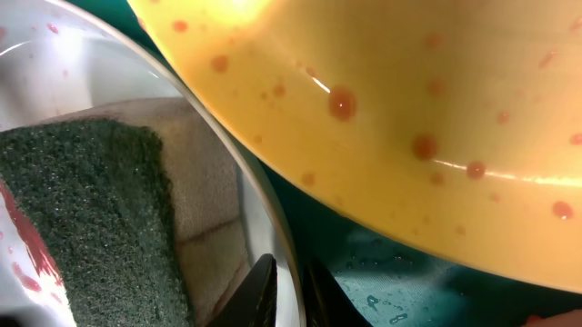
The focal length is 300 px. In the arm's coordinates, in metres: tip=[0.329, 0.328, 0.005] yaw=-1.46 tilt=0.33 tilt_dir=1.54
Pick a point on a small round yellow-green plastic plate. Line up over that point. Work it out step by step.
Small round yellow-green plastic plate: at (403, 101)
Going straight down, the gripper lands at: (287, 270)
Error right in the picture ≈ 0.027 m
Error up in the picture ≈ 0.054 m
Picture right, in the arm's axes = (cos(yaw), sin(yaw)) = (cos(-1.46), sin(-1.46)) = (0.111, -0.994)
Picture up, in the arm's axes = (-sin(yaw), cos(yaw)) = (0.994, 0.111)
Move = error right × picture right + error up × picture up = 0.027 × (0.111, -0.994) + 0.054 × (0.994, 0.111) = (0.057, -0.021) m
Goal = tip + move = (0.329, 0.328) + (0.057, -0.021) = (0.386, 0.307) m
Length of the move = √(0.057² + (-0.021)²) = 0.061 m
Lined up to begin with (within 0.02 m)? 0.061 ≥ 0.02, so no
